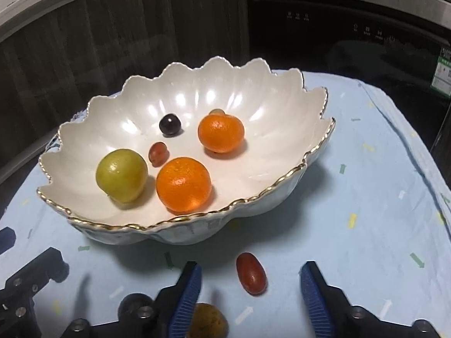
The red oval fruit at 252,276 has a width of 1.7 centimetres.
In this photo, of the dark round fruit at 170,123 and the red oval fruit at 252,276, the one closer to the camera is the red oval fruit.
